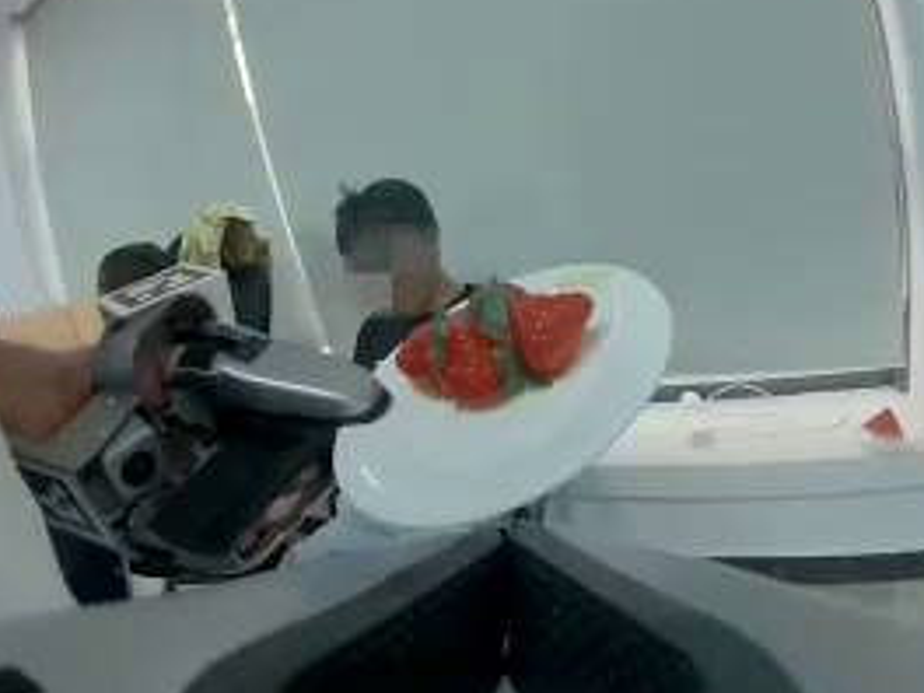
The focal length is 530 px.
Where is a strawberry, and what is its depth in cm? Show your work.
Location: (544, 323)
Opposite edges: (547, 380), (551, 296)
Size in the image = √((551 - 547)² + (380 - 296)²) = 84 px
True size ≈ 3.5 cm
Depth = focal length · true size / size in the image = 530 · 3.5 / 84 = 22.1 cm
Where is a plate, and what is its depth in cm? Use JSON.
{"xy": [428, 467], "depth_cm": 19.6}
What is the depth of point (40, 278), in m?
2.188
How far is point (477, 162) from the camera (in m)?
1.267
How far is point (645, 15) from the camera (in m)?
1.021
